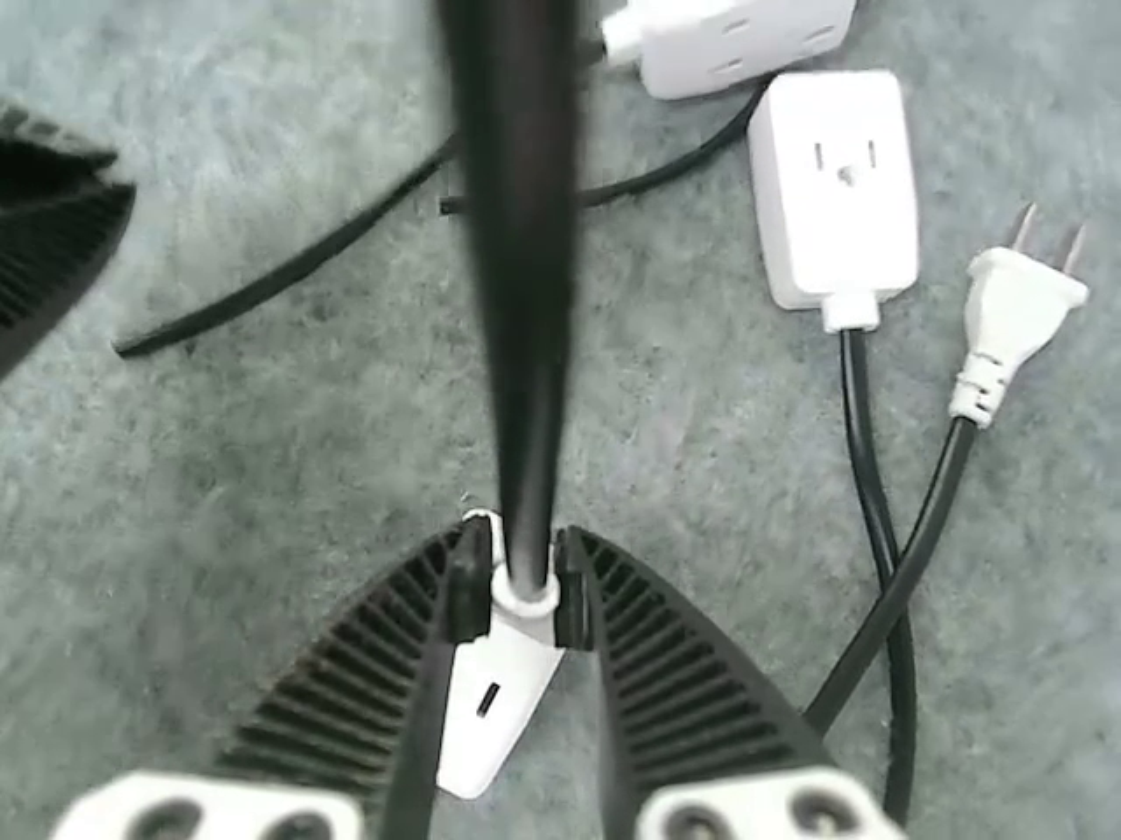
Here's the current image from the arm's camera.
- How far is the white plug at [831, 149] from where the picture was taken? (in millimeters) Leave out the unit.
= 189
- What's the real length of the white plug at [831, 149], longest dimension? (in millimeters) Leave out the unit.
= 62
